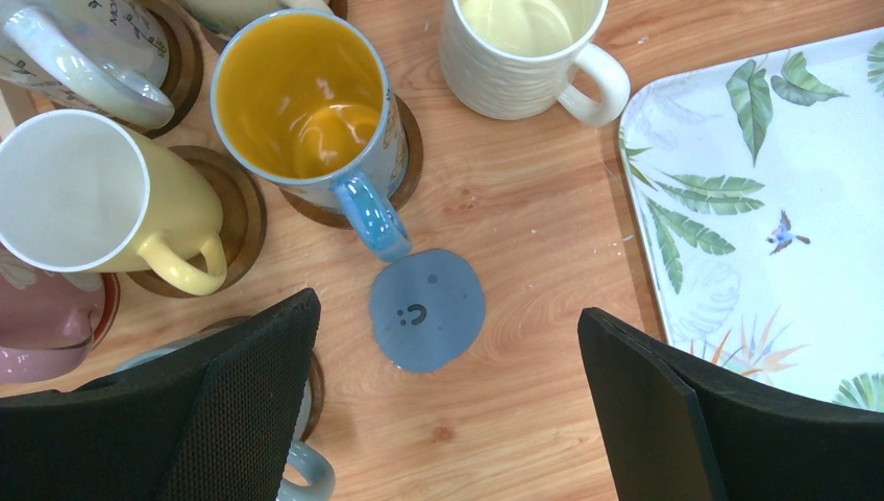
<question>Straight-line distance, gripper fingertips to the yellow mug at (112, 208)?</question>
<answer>I'd put it at 26.1 cm.</answer>
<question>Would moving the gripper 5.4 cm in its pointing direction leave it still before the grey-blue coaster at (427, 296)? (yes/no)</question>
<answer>Yes.</answer>
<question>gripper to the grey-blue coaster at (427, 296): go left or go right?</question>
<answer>I'm going with left.</answer>
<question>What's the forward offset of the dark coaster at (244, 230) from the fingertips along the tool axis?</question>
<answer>13.6 cm more.</answer>
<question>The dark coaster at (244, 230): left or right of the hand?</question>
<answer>Left.</answer>
